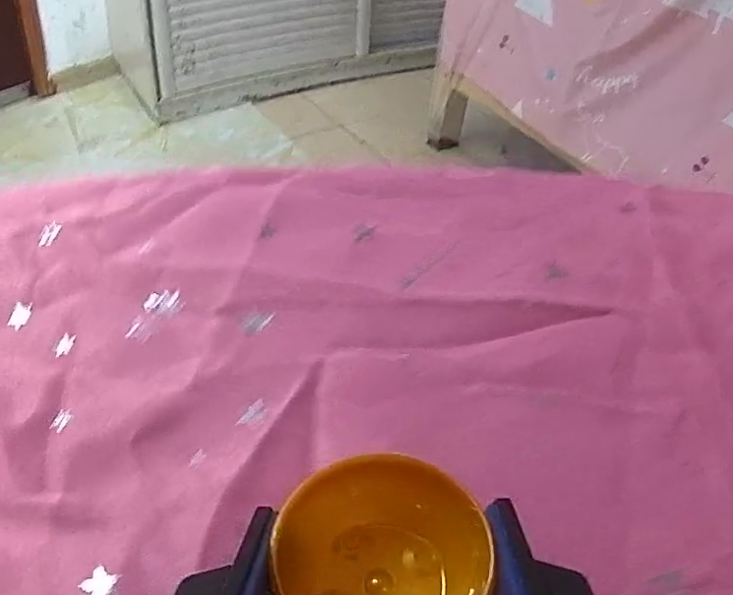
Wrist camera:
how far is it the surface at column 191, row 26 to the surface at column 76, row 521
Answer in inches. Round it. 74 inches
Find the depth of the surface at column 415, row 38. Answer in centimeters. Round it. 223 centimeters
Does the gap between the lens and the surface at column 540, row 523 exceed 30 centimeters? nope
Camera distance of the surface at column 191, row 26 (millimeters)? 1722 millimeters
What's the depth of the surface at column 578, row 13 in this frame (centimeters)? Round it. 123 centimeters
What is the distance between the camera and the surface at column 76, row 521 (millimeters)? 146 millimeters
